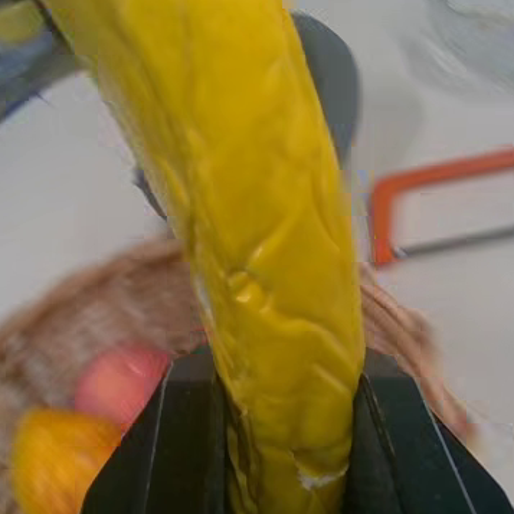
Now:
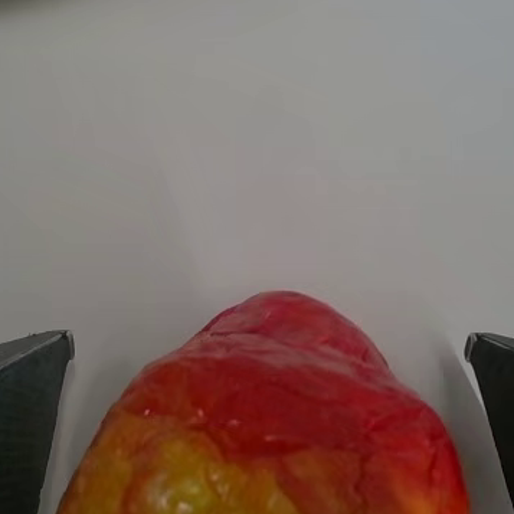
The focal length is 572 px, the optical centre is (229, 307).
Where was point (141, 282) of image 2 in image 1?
out of view
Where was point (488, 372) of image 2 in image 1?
on the gripper
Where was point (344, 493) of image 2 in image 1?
moved
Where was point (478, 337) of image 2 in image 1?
on the gripper
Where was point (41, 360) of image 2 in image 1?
on the gripper
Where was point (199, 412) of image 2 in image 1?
moved
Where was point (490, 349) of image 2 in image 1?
on the gripper
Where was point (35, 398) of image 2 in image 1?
on the gripper
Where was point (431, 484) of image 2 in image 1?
on the gripper
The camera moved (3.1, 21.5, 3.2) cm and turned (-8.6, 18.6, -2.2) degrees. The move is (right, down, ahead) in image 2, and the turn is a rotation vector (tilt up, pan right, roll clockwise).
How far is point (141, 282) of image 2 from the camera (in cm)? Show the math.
Same point in image 1: out of view, so can't triangulate
Depth by eye ≈ 12.4 cm
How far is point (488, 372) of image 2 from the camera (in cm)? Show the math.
Same point in image 1: it moves with the camera, so can't triangulate
Depth by eye ≈ 9.3 cm
